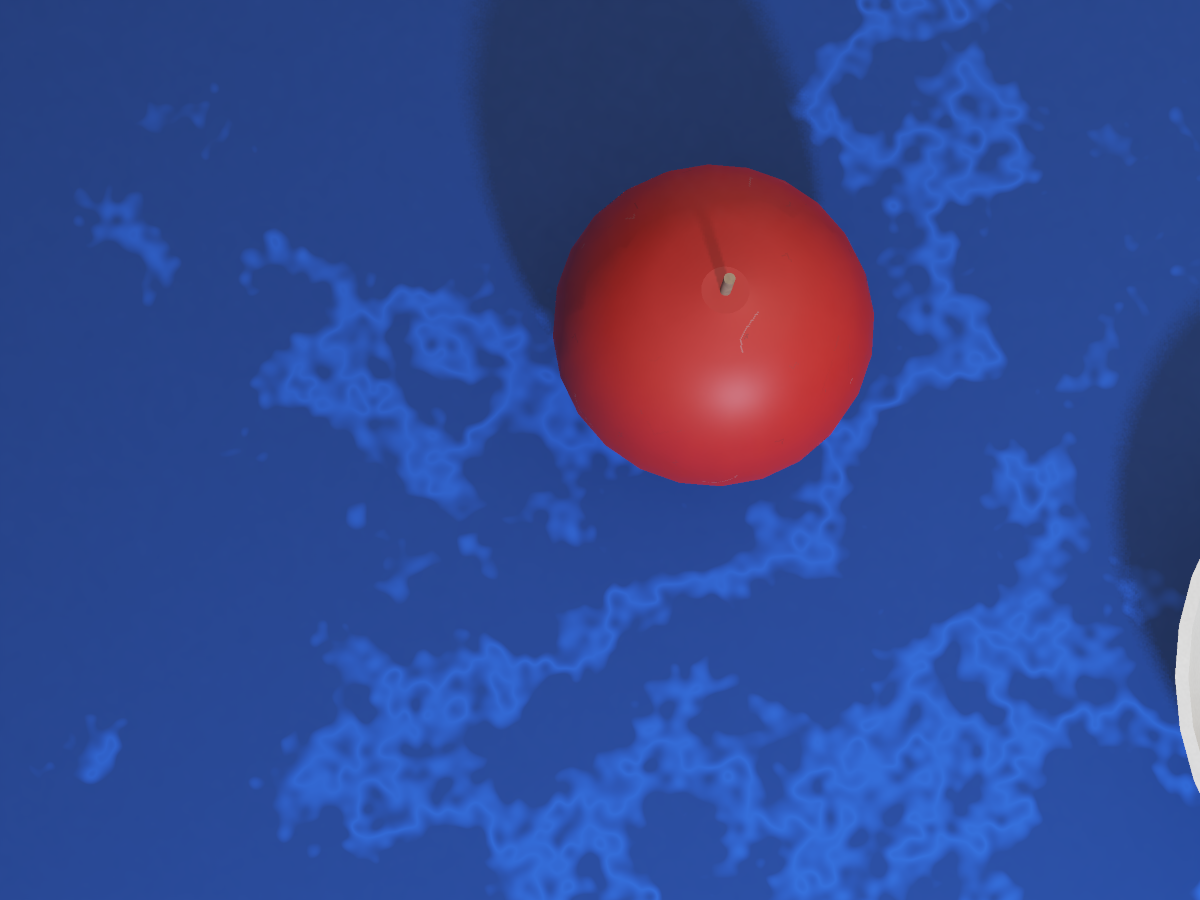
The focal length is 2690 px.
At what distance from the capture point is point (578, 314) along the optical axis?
1.953 feet

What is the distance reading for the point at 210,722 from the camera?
24.70 inches

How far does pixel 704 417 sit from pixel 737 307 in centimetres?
2.5

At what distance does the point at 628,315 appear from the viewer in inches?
23.05

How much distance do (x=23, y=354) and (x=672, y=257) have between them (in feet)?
0.540

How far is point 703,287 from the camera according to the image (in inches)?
22.91

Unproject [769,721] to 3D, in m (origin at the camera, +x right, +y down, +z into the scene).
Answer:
(0.040, 0.064, 0.633)

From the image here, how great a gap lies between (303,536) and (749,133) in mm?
147

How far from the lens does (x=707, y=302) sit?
0.581 meters

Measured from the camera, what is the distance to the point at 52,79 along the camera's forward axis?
0.654m

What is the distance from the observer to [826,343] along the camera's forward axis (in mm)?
589

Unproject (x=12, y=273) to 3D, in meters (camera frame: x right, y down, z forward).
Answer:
(-0.141, -0.042, 0.645)

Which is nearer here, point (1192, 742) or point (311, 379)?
point (1192, 742)

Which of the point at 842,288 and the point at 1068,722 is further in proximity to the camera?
the point at 1068,722

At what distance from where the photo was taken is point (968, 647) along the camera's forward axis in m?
0.638

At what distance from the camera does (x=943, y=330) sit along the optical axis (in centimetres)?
65.2

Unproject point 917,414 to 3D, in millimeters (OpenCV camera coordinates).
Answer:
(76, -9, 648)

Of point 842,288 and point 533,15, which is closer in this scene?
point 842,288

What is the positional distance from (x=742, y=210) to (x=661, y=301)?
0.028 m

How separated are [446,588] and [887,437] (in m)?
0.112

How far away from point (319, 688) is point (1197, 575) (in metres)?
0.204
